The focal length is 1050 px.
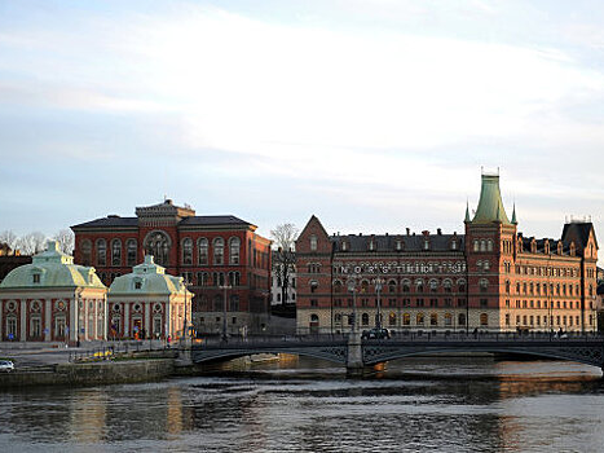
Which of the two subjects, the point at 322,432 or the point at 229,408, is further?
the point at 229,408

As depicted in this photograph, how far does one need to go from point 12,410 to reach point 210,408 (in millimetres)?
13997

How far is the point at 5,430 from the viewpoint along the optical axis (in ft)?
212

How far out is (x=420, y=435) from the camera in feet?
210

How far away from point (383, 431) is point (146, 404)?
20.8 meters

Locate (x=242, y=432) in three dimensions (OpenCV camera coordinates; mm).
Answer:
(-3680, 12764, 65016)

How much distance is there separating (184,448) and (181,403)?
2051cm

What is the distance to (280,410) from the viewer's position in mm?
75734

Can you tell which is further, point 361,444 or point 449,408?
point 449,408

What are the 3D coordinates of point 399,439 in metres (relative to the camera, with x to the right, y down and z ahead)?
(5.76, 12.63, 62.52)

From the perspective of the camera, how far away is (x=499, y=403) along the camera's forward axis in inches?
3156

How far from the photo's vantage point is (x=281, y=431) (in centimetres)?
6586

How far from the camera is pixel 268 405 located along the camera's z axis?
259ft

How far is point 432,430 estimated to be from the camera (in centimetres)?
6593

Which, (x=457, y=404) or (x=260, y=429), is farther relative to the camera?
(x=457, y=404)

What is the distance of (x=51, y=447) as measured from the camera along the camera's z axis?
195 ft

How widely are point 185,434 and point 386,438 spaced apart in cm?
1222

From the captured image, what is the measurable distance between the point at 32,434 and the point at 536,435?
30442 millimetres

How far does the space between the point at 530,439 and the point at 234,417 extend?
20.5 meters

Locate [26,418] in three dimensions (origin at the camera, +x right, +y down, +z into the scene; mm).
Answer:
(-18280, 12752, 69560)

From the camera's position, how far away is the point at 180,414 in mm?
72637
